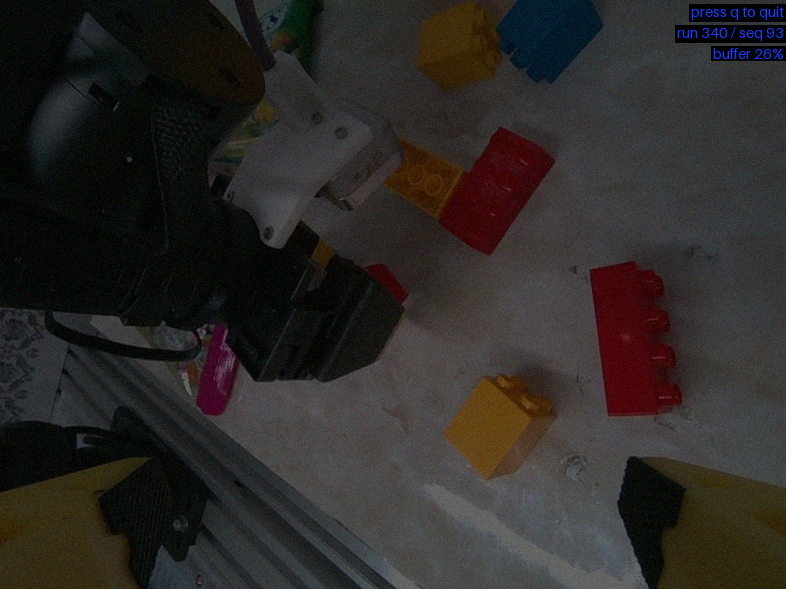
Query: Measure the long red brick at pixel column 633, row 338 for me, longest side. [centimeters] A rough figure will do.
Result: 6
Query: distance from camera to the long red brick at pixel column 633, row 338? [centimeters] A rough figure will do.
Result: 20
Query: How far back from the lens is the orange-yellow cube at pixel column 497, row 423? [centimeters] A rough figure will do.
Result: 23
